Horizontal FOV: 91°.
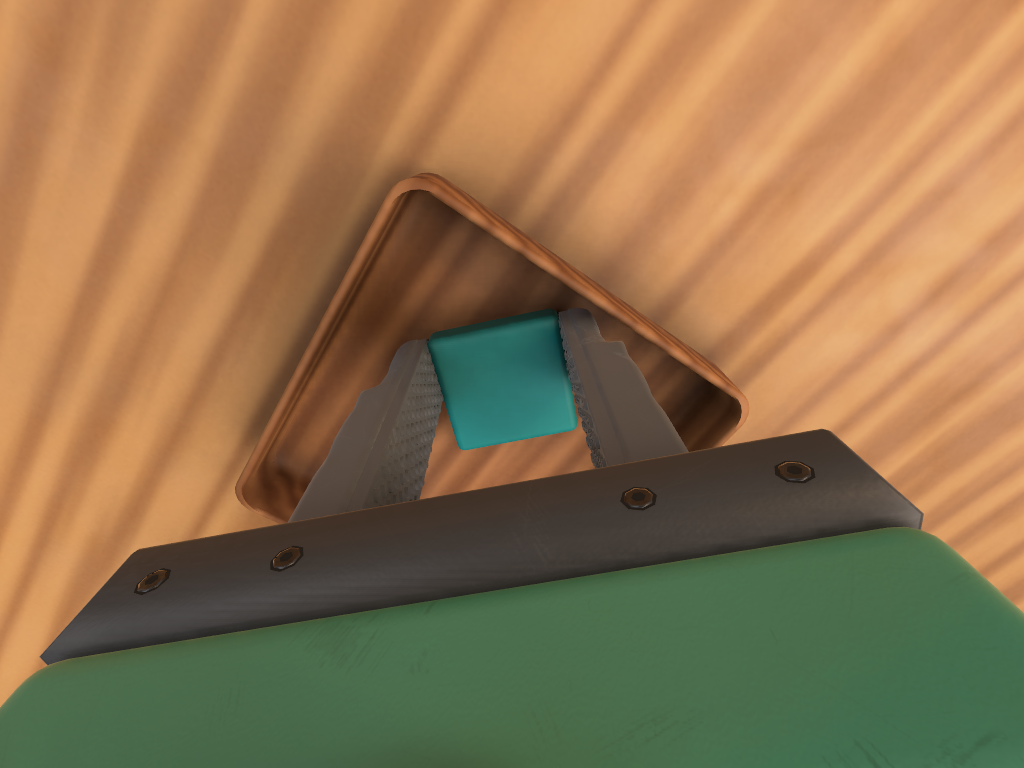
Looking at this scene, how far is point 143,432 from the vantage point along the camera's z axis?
209 millimetres

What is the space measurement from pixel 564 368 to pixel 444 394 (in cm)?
4.5

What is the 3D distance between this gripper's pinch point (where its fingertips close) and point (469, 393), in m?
0.018

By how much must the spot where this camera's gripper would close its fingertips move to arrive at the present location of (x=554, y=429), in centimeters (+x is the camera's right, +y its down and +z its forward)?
(2.1, 2.8, 0.6)

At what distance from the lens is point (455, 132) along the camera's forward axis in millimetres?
161

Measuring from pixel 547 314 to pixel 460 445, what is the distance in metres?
0.061

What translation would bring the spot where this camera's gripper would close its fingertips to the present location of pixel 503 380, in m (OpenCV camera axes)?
(0.002, 0.010, -0.003)

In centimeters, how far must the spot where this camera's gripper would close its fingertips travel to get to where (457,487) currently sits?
6.9

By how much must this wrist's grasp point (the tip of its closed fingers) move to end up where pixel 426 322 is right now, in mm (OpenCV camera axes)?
(-27, -12, 1)

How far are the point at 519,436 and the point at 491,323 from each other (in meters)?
0.045

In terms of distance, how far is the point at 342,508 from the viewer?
3.84 inches

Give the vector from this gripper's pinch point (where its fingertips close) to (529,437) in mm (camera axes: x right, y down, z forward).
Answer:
(12, 32, 8)

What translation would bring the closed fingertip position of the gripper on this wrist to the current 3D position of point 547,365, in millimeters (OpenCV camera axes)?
(18, 4, -6)

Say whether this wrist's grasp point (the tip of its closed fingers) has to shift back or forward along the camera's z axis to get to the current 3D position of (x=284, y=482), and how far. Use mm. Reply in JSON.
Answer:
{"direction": "forward", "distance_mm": 22}

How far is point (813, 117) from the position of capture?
0.161 meters

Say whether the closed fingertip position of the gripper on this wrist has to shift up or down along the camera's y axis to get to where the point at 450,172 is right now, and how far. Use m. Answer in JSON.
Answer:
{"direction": "up", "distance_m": 0.059}

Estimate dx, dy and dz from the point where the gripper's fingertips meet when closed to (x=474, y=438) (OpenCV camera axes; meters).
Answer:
(-0.010, 0.032, 0.007)

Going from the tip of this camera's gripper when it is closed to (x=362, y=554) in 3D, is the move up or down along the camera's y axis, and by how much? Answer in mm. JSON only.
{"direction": "down", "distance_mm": 34}

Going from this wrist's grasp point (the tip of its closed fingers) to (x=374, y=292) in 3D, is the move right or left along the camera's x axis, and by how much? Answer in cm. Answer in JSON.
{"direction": "left", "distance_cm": 4.5}

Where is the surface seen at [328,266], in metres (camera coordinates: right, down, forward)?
(-0.066, -0.042, 0.179)
